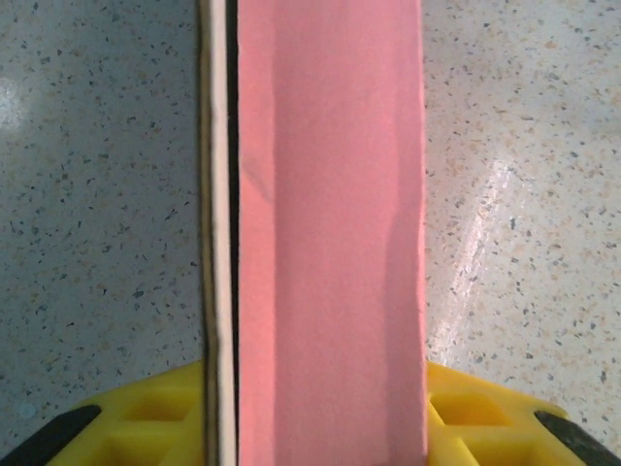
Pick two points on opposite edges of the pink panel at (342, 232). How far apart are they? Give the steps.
True size ≈ 2.7 cm
Endpoints: (239, 233), (423, 232)
Size in the image = √((423 - 239)² + (233 - 232)²) = 184 px
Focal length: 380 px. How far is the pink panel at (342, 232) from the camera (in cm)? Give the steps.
Depth = focal length × true size / size in the image = 380 × 2.7 / 184 = 5.6 cm
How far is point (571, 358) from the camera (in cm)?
18.3
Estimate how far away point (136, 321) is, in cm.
17.7
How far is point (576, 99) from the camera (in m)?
0.192
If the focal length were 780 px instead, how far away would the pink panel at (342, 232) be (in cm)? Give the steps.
Depth = focal length × true size / size in the image = 780 × 2.7 / 184 = 11.4 cm
